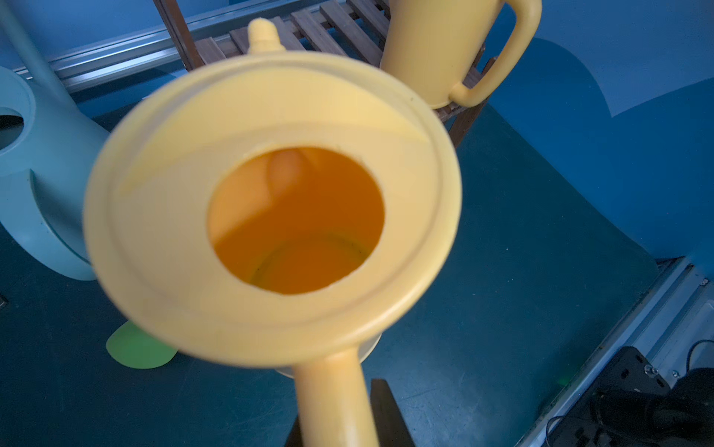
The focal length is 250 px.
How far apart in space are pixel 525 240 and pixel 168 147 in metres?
0.463

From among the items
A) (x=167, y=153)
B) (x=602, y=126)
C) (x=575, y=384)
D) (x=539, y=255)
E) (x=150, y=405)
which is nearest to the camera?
(x=167, y=153)

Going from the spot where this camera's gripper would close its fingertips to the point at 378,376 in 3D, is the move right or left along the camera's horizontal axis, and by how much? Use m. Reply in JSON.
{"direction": "right", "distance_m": 0.030}

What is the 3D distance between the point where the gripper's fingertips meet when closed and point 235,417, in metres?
0.268

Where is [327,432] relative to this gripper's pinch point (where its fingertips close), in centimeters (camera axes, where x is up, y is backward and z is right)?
(1.6, 4.9, -0.5)

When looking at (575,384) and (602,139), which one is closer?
(575,384)

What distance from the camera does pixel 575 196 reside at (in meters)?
0.438

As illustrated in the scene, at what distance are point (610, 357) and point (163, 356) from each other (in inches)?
22.58

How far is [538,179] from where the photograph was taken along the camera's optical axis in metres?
0.438

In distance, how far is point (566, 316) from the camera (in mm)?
365

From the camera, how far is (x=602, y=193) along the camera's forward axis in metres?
0.466

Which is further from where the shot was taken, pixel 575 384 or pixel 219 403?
pixel 575 384

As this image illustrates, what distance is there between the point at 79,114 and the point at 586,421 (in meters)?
0.651

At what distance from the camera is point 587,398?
12.65 inches

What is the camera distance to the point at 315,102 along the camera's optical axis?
0.069m

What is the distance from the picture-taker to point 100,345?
287 mm

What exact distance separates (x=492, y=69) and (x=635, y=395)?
36.4 centimetres

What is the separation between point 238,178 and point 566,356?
0.462m

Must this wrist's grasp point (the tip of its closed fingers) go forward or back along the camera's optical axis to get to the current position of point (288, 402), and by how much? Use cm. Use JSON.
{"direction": "forward", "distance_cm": 19.5}

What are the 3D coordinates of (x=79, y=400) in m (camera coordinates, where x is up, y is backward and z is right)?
(-0.169, -0.268, -0.297)

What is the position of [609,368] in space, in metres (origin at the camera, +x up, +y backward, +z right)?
(-0.169, -0.334, 0.344)

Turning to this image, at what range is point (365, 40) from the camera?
289 millimetres

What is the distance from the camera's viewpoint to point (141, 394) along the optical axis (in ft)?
0.907

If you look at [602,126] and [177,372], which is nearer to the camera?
[177,372]

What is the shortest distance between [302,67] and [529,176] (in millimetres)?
492

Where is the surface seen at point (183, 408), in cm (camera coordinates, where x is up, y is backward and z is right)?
(-18.1, -27.6, -18.9)

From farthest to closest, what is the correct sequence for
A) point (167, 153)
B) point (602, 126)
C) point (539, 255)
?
point (602, 126)
point (539, 255)
point (167, 153)
